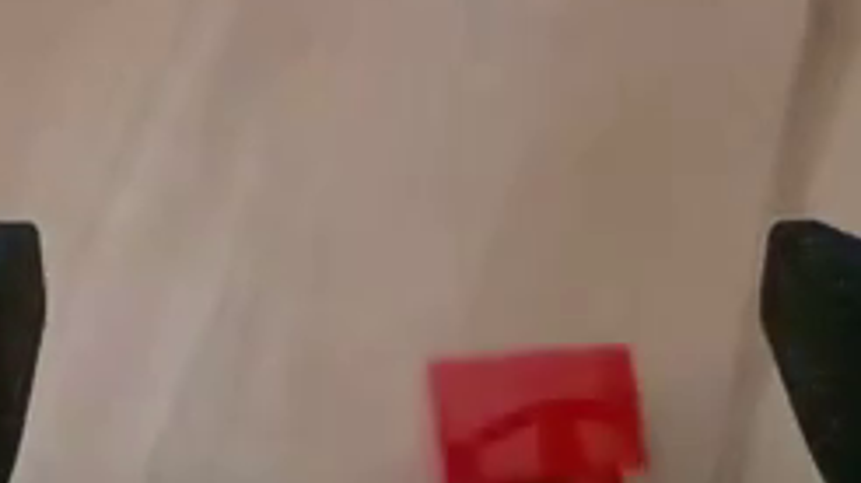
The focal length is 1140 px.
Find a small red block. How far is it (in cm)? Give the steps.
Location: (537, 421)
Edge pixels: (437, 443), (642, 422)
Apparent span = sqrt((642 - 437)^2 + (443 - 422)^2) = 206 px
Physical span ≈ 3.5 cm
Depth = focal length * physical span / apparent span = 1140 * 3.5 / 206 = 19.4 cm
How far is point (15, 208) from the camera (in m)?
0.224
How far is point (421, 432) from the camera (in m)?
0.204
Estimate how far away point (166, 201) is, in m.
0.223
